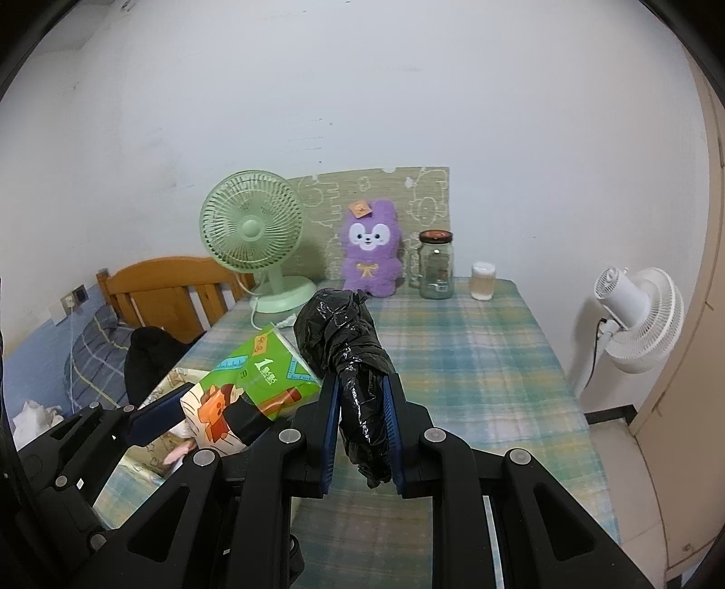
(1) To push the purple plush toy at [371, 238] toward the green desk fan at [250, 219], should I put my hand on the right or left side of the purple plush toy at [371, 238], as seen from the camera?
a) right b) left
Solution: a) right
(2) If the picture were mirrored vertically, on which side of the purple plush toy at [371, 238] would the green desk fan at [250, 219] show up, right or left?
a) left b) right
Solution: a) left
